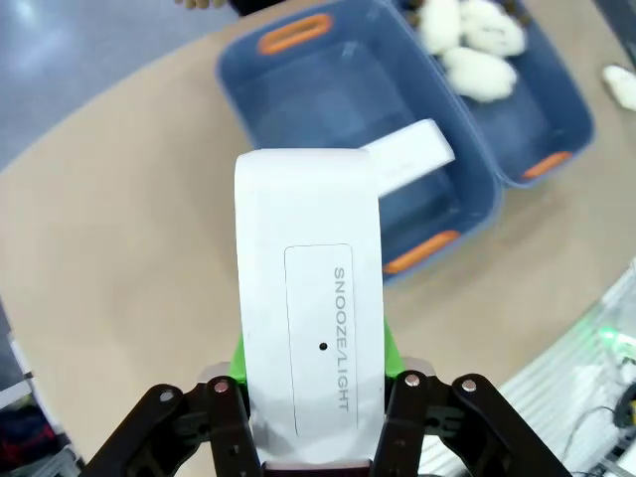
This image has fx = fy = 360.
The distance from the camera to the white clock at pixel <309, 337> is 11.3 centimeters.
The distance from the camera to the worktop at pixel <119, 258> is 38.5 centimeters.
The distance from the camera to point <409, 292> is 41.4 centimeters.
The distance from the camera to point <73, 26> is 123.4 centimeters.
The distance from the camera to point <380, 386> is 11.4 centimeters.
